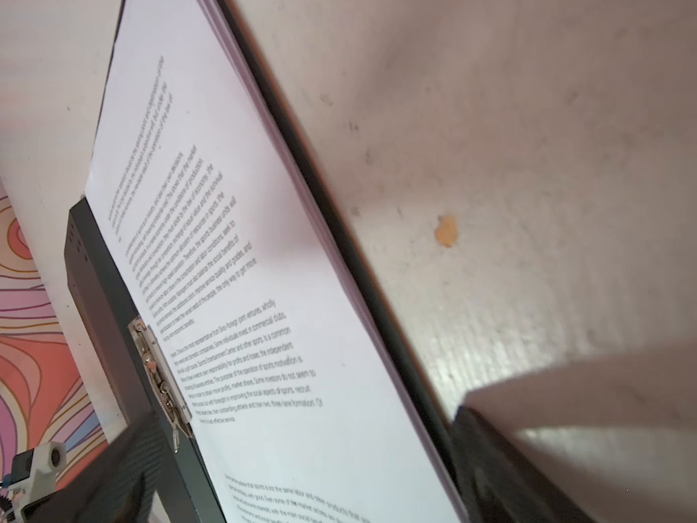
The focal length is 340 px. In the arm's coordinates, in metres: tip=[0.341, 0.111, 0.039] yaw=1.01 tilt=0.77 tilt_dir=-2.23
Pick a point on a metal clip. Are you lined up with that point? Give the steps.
Metal clip: at (157, 367)
Going straight down, the gripper lands at: (360, 370)
Gap right in the image: about -0.177 m
Gap up in the image: about -0.109 m
Image right, in the arm's axes = (cos(yaw), sin(yaw)) = (cos(1.01), sin(1.01)) = (0.532, 0.847)
Image up, in the arm's axes = (-sin(yaw), cos(yaw)) = (-0.847, 0.532)
Move = gap right * image right + gap up * image up = -0.177 * (0.532, 0.847) + (-0.109) * (-0.847, 0.532) = (-0.002, -0.208) m
New position = tip + move = (0.341, 0.111) + (-0.002, -0.208) = (0.339, -0.097) m
Distance to move = sqrt((-0.002)^2 + (-0.208)^2) = 0.208 m
Lined up (within 0.02 m)? 0.208 >= 0.02, so no
